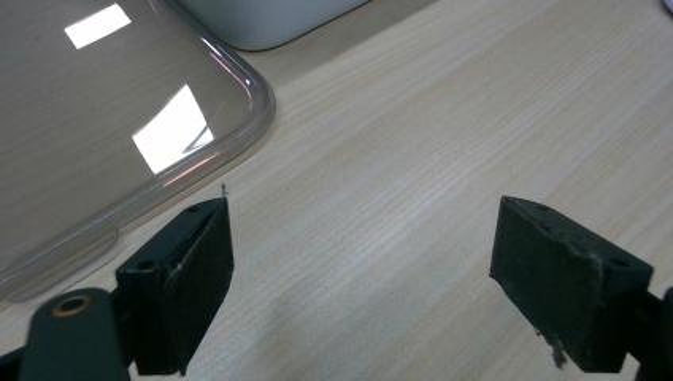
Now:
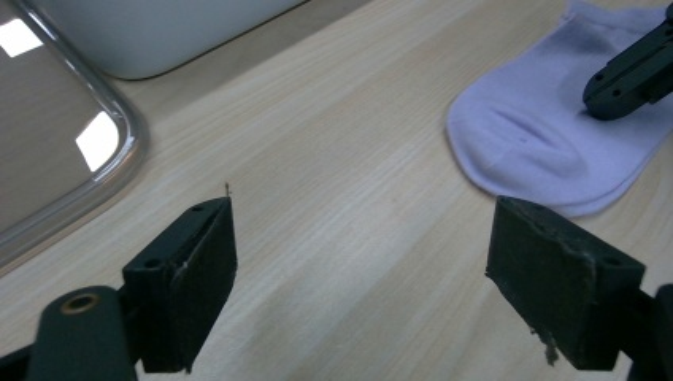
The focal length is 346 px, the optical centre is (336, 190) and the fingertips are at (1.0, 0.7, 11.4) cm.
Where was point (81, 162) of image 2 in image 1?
[221, 117]
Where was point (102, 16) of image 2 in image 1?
out of view
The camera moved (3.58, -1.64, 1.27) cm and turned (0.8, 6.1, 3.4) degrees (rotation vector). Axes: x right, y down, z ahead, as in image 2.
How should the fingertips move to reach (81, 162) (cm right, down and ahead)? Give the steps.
Same point in image 1: (221, 117)
Lens distortion: small
Corrected for the turn = (221, 117) rotated by (-0.8, -6.1, -3.4) degrees = (175, 127)
Parallax in x = 175 - 81 = 94 px
Pixels from centre = 175 - 336 = -161 px
Depth = (focal length * move right - pixels from centre * move ahead) / parallax = (346 * 3.58 - (-161) * 1.27) / 94 = (1238.68 - (-204.47)) / 94 = 1443.15 / 94 = 15.4 cm
Right of the camera = (x - centre x) * depth / focal length = (81 - 336) * 15.4 / 346 = -11.3 cm
Down from the camera = (y - centre y) * depth / focal length = (162 - 190) * 15.4 / 346 = -1.2 cm
Offset = (right, down, depth) - fingertips = (-11.3, -1.2, 15.4) - (1.0, 0.7, 11.4) = (-12.3, -1.9, 4.0) cm
Between the fingers? no
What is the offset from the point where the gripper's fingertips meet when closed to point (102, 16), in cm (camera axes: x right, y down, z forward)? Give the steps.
Same point in image 1: out of view, so can't triangulate
Depth ≈ 15.9 cm
Right of the camera ≈ -10.9 cm
Down from the camera ≈ -8.1 cm
Offset = (right, down, depth) - fingertips = (-10.9, -8.1, 15.9) - (1.0, 0.7, 11.4) = (-11.9, -8.8, 4.5) cm
Between the fingers? no
